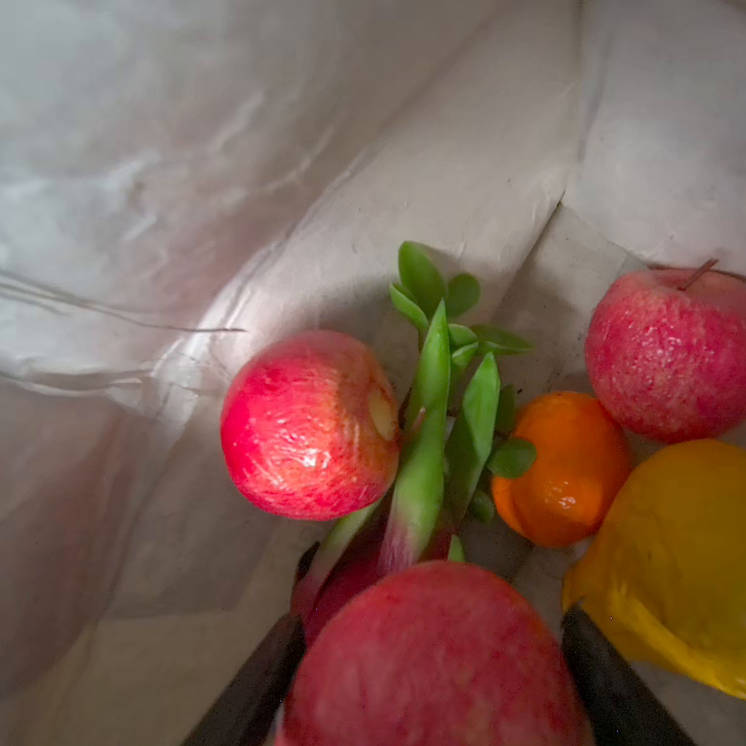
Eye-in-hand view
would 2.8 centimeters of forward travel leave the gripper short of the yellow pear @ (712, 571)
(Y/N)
N

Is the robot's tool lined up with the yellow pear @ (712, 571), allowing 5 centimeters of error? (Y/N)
N

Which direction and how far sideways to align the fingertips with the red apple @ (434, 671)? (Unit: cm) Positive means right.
+0.2

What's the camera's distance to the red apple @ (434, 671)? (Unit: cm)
6.8

